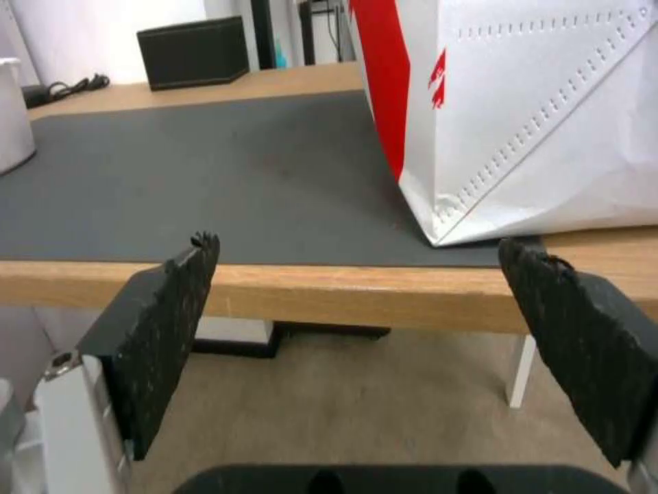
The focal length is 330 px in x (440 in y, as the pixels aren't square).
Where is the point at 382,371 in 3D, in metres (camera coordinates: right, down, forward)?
(0.184, 0.323, 1.152)

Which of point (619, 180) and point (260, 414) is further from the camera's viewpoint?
point (260, 414)

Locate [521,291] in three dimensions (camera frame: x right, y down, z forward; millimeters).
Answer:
(64, 11, 110)

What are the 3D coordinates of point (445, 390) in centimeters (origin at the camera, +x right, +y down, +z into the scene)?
(37.7, 35.0, 107.7)

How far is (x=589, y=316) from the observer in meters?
0.084

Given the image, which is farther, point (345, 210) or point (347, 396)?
point (347, 396)

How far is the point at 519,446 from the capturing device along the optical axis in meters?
0.928

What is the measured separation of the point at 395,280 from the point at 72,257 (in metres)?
0.261

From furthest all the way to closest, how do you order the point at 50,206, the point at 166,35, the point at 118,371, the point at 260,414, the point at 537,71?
the point at 260,414
the point at 166,35
the point at 50,206
the point at 537,71
the point at 118,371

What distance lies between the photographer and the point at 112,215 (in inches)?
12.47

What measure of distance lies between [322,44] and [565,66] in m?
1.819

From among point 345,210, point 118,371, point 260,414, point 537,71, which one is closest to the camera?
point 118,371

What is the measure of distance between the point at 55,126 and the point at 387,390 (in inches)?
39.15

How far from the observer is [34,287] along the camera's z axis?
10.48 inches

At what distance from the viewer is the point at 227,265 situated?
0.793 feet

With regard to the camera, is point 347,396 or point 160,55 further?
point 347,396

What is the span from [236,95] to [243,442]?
77.1cm

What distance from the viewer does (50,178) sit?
407mm

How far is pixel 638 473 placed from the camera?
0.238ft

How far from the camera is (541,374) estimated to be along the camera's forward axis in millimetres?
1084

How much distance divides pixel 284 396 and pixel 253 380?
13.4 cm

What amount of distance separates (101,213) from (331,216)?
0.231 metres

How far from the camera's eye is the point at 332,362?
120.3 centimetres
